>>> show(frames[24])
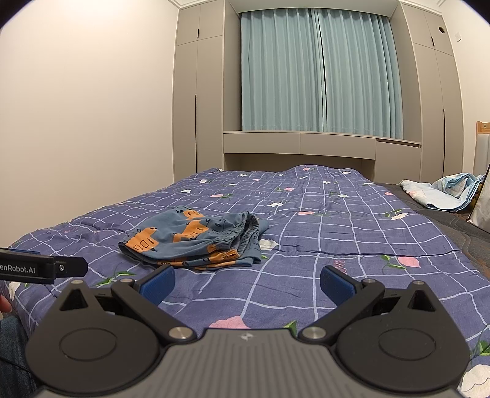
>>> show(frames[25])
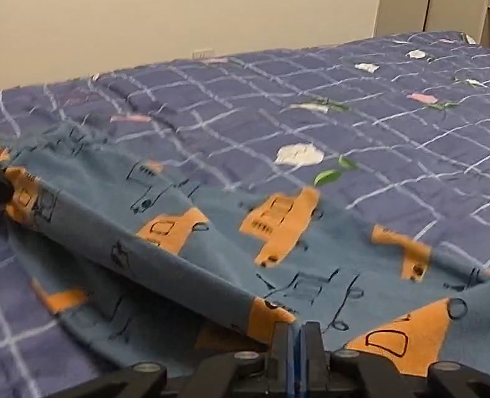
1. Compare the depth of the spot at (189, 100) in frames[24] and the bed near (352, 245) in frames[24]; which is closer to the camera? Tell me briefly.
Closer: the bed near (352, 245) in frames[24]
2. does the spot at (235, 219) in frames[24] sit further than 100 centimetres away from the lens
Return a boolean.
false
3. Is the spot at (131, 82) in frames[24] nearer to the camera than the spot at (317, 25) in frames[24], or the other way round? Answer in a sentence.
The spot at (131, 82) in frames[24] sits closer.
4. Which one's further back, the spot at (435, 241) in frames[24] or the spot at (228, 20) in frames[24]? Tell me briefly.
The spot at (228, 20) in frames[24].
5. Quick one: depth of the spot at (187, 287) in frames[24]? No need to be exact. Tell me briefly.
Roughly 26 centimetres.
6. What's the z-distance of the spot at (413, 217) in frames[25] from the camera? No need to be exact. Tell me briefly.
Approximately 35 centimetres.
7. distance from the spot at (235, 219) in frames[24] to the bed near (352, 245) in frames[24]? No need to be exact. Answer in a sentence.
I'd say 21 centimetres.
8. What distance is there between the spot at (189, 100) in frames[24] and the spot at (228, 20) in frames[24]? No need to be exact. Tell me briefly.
104 centimetres or so.
